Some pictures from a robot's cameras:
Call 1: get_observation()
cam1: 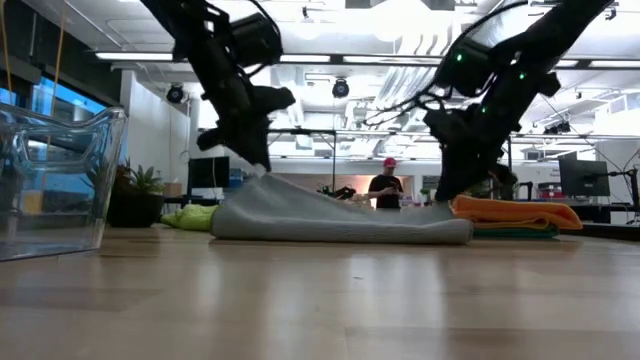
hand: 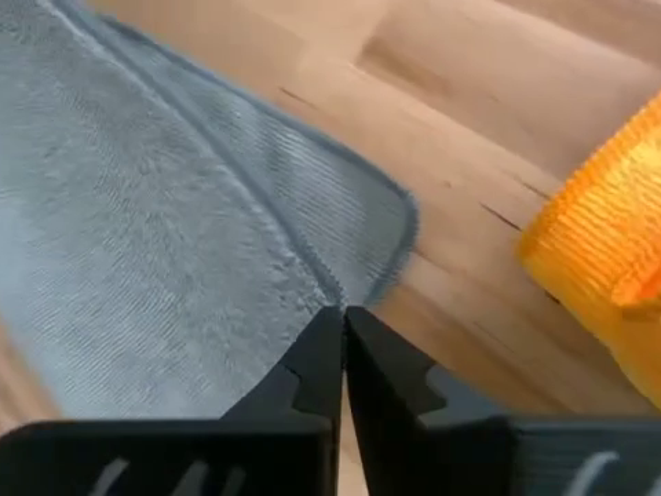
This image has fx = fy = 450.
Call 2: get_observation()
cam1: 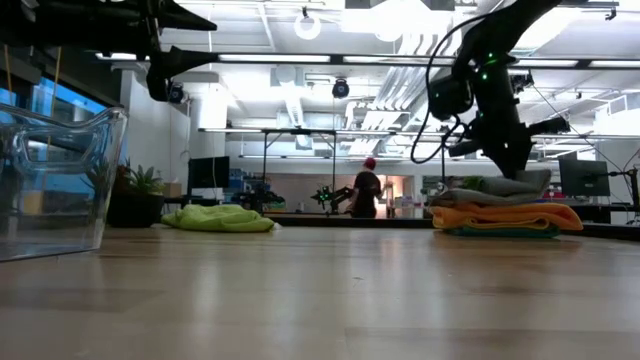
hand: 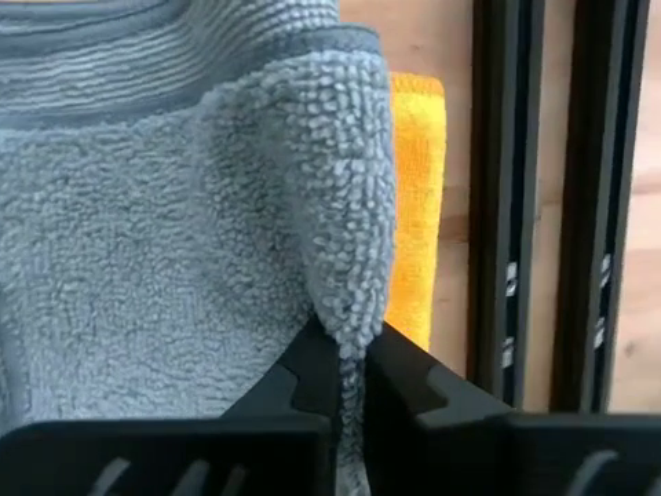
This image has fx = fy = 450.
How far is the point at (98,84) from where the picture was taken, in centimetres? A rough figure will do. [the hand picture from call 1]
21 cm
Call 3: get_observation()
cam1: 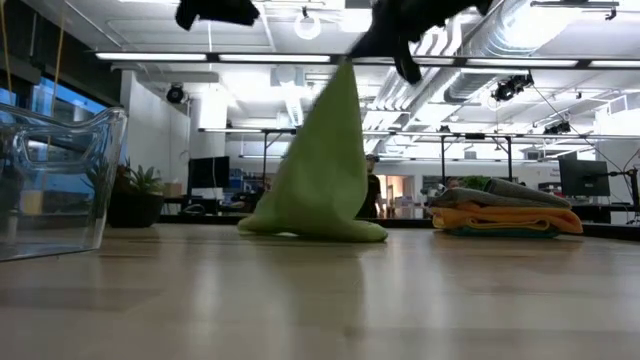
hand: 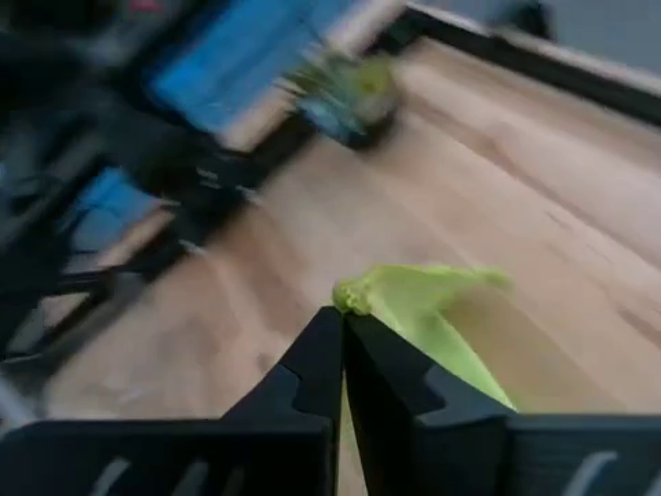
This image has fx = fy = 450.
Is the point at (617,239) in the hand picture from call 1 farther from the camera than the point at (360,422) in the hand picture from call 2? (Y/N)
Y
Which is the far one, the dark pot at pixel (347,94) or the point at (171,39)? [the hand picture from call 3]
the point at (171,39)
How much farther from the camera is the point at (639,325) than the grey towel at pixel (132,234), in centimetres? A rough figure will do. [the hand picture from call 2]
13 cm
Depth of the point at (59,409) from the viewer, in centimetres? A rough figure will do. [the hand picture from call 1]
20 cm
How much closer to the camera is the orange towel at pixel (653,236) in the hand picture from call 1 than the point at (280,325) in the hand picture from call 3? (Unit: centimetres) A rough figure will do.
36 cm
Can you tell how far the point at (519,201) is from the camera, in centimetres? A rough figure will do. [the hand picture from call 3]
41 cm
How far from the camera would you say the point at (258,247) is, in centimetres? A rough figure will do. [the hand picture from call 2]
13 cm
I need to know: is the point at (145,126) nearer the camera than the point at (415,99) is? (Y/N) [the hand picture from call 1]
N
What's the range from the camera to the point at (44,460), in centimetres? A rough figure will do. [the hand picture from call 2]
3 cm
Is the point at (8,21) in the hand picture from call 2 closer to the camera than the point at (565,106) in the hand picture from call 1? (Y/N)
Y
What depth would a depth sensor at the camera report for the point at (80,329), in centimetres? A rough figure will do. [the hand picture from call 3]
65 cm
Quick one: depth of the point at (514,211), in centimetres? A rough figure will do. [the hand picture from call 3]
41 cm
